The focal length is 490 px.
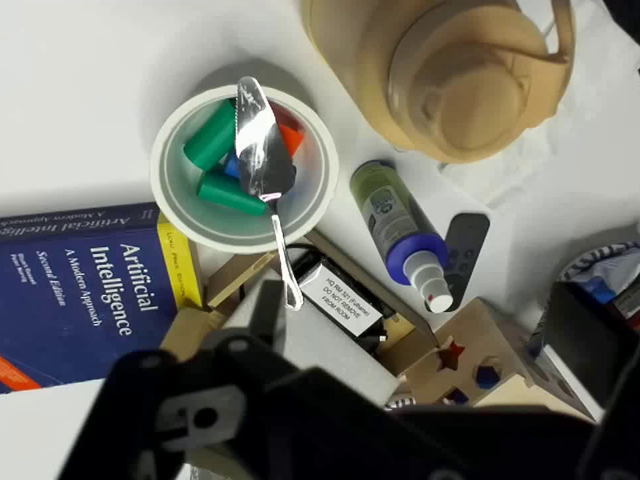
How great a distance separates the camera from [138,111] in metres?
0.42

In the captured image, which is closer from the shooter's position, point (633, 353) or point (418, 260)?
point (633, 353)

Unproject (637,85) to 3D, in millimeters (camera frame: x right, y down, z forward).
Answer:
(315, -153, 485)

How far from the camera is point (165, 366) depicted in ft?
0.35

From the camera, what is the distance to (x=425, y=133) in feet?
0.65

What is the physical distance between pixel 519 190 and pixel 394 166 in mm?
149

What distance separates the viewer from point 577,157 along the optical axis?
1.716 feet

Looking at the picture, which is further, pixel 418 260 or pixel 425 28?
pixel 418 260

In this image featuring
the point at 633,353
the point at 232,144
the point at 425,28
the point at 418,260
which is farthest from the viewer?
the point at 232,144

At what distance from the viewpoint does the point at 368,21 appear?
0.24 meters

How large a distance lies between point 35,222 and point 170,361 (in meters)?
0.41

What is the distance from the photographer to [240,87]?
0.36 m

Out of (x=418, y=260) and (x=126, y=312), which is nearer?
(x=418, y=260)

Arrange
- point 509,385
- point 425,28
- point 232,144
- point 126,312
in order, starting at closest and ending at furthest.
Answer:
1. point 425,28
2. point 232,144
3. point 126,312
4. point 509,385

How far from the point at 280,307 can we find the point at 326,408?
0.175 ft

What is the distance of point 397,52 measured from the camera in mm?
210

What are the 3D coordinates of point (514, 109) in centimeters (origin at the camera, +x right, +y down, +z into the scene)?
(7.8, -5.3, 19.7)

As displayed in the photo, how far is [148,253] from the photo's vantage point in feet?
1.47

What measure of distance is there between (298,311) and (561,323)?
385 mm

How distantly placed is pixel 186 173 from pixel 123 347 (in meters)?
0.21

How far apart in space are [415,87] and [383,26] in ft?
0.16

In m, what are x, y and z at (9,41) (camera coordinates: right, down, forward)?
(-0.239, -0.152, 0.378)

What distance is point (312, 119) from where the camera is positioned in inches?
15.32
